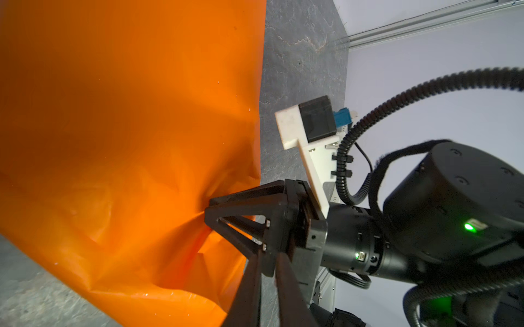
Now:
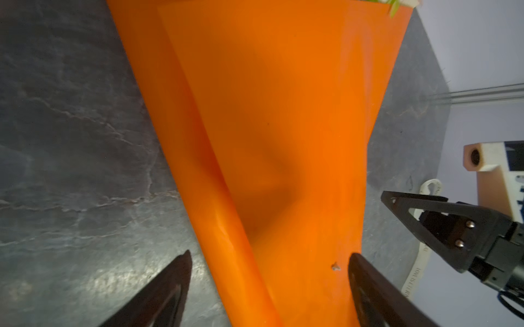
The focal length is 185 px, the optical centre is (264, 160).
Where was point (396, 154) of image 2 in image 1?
[298, 88]
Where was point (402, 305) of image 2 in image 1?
on the gripper
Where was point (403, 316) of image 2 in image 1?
on the gripper
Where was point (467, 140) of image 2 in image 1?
[362, 79]
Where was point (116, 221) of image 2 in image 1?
out of view
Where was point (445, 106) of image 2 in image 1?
[343, 46]
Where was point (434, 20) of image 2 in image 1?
out of view
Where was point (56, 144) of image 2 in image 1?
out of view
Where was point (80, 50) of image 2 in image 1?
out of view
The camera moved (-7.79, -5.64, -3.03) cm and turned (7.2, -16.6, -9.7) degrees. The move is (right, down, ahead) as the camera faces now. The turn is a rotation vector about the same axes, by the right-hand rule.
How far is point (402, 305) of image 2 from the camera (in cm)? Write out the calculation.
Match in image 1: it moves with the camera, so can't triangulate
Depth by eye ≈ 6.2 cm
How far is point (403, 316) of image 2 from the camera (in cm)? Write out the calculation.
Match in image 1: it moves with the camera, so can't triangulate
Depth by eye ≈ 5.9 cm
